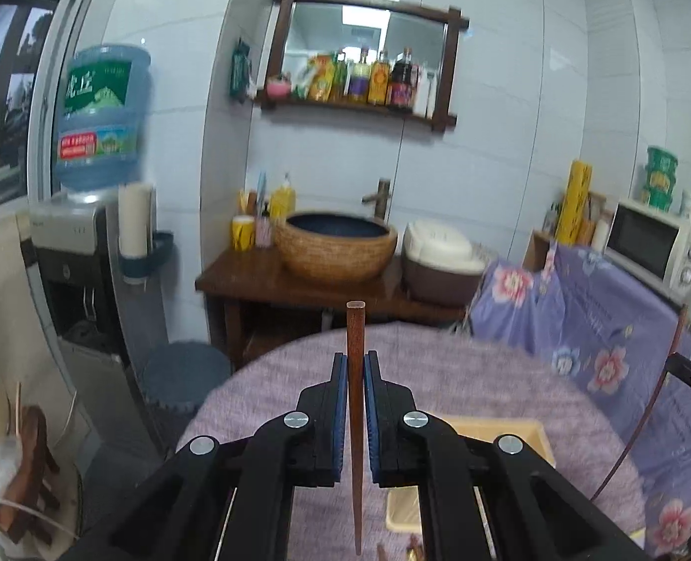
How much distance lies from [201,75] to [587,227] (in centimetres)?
146.3

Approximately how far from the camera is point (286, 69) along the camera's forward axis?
3.181 ft

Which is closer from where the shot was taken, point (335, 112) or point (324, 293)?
point (324, 293)

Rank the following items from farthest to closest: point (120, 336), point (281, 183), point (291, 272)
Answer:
point (281, 183)
point (291, 272)
point (120, 336)

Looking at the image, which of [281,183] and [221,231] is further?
[281,183]

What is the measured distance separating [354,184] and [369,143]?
0.557ft

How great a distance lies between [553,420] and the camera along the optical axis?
0.432 m

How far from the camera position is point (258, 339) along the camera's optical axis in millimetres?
1003

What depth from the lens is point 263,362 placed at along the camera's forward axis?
53.2 cm

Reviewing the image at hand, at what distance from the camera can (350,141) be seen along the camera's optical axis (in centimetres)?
108.1

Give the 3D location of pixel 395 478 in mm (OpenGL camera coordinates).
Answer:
(12, -49, -63)

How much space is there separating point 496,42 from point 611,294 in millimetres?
1090

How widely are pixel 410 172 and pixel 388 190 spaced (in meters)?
0.139

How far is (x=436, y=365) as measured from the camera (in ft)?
1.905

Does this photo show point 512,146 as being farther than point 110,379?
Yes

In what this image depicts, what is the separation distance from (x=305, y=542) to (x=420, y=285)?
0.683 m

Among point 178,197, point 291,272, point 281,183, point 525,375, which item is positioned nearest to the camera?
point 525,375

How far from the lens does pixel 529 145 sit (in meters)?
1.057

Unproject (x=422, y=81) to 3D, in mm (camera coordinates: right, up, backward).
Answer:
(274, 726, -912)

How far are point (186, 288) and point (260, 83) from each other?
31.74 inches

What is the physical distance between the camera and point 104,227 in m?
0.539

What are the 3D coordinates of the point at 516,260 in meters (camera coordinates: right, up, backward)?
(0.803, 0.098, -1.278)

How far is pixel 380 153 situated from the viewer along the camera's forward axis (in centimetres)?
110.0
